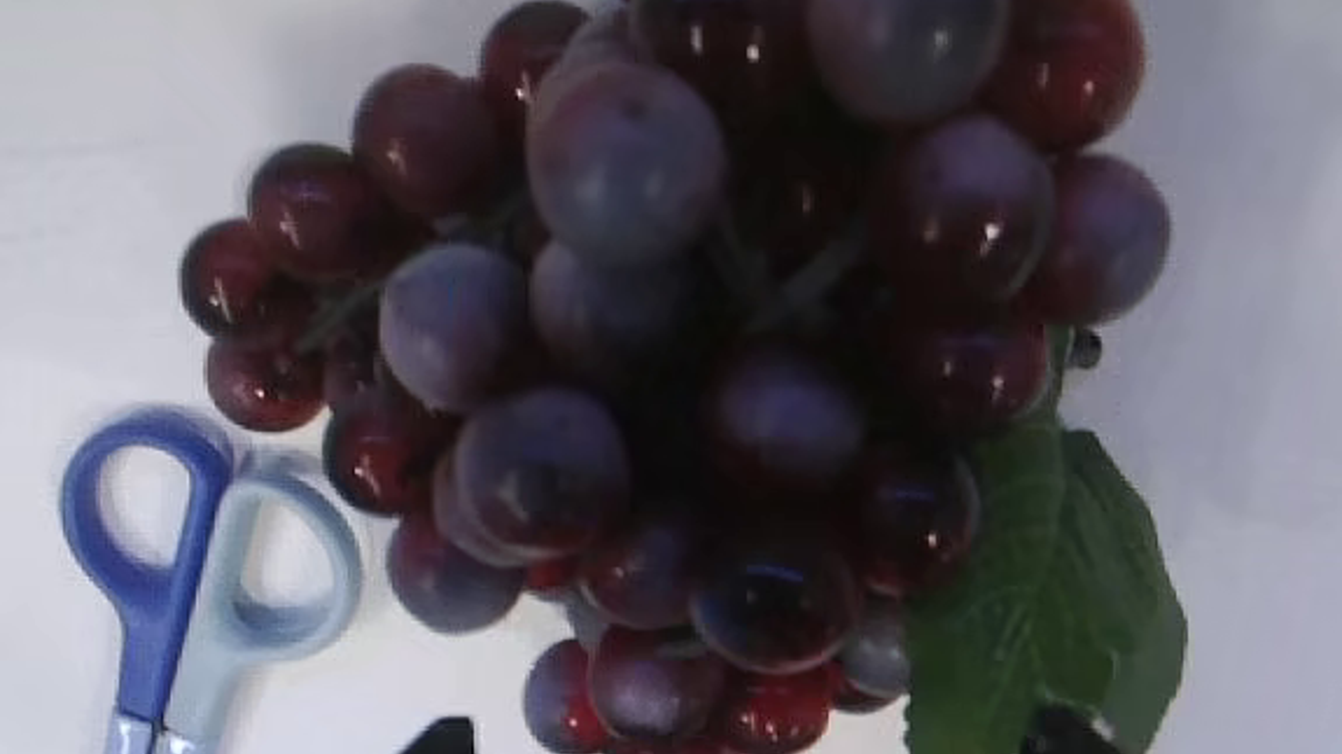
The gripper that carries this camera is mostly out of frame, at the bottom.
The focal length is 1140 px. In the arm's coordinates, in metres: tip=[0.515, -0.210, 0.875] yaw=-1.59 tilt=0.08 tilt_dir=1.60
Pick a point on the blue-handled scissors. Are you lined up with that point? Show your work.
Blue-handled scissors: pixel (194, 631)
Spot straight below the gripper: (744, 701)
Gap right in the picture ≈ -0.100 m
Gap up in the picture ≈ -0.032 m, after correcting for the viewing angle (in raw pixels, the point is above the landing spot)
Picture right, in the arm's axes = (cos(yaw), sin(yaw)) = (cos(-1.59), sin(-1.59)) = (-0.019, -1.000)
Picture up, in the arm's axes = (-sin(yaw), cos(yaw)) = (1.000, -0.019)
Move = gap right × picture right + gap up × picture up = -0.100 × (-0.019, -1.000) + (-0.032) × (1.000, -0.019) = (-0.030, 0.101) m
Goal = tip + move = (0.515, -0.210) + (-0.030, 0.101) = (0.485, -0.109) m
Distance to move = √((-0.030)² + 0.101²) = 0.105 m
Lined up (within 0.02 m)? 0.105 ≥ 0.02, so no
